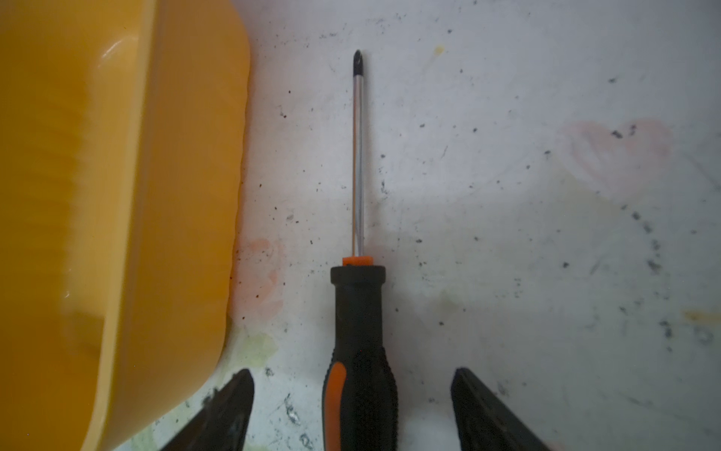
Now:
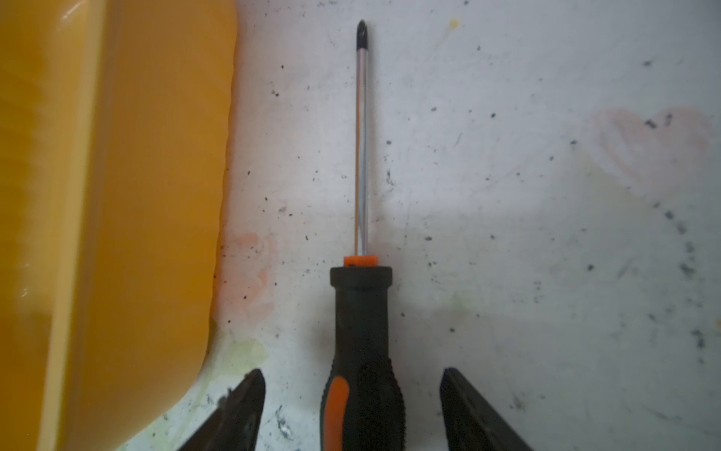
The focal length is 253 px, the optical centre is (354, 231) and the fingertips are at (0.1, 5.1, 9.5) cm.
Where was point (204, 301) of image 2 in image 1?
[222, 300]
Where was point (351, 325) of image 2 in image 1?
[349, 318]
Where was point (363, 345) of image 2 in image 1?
[359, 335]
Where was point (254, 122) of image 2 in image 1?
[265, 141]
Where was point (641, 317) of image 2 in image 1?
[613, 309]
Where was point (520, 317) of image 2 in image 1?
[502, 311]
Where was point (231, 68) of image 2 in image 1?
[245, 95]
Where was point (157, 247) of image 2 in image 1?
[185, 250]
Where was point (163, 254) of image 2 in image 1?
[189, 256]
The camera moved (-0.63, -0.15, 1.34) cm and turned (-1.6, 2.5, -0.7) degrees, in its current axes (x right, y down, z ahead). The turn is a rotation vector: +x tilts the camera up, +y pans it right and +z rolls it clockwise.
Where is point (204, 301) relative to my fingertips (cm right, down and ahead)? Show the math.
Match in image 1: (222, 300)
Lens distortion: small
Without the rotation = (222, 300) rotated by (1.6, -2.5, 0.7) degrees = (208, 292)
Parallax in y = 292 − 301 = -9 px, too small to triangulate
Depth ≈ 11.7 cm
Right of the camera ≈ -7.0 cm
Down from the camera ≈ 3.0 cm
Offset = (right, down, depth) − fingertips = (-7.0, 3.0, 11.7) − (0.1, 5.1, 9.5) = (-7.1, -2.1, 2.2) cm
Between the fingers? no
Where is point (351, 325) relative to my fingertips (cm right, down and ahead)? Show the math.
Match in image 1: (349, 318)
Lens distortion: small
Without the rotation = (349, 318) rotated by (1.6, -2.5, 0.7) degrees = (337, 310)
Parallax in y = 310 − 325 = -15 px
Pixels from centre = 310 − 231 = 79 px
Depth = (focal length × move down − pixels from centre × move ahead) ÷ parallax = (253 × (-0.15) − 79 × 1.34) ÷ (-15) = (-37.95 − 105.86) ÷ (-15) = -143.81 ÷ (-15) = 9.6 cm
Right of the camera ≈ -0.1 cm
Down from the camera ≈ 3.3 cm
Offset = (right, down, depth) − fingertips = (-0.1, 3.3, 9.6) − (0.1, 5.1, 9.5) = (-0.2, -1.8, 0.1) cm
Between the fingers? maybe
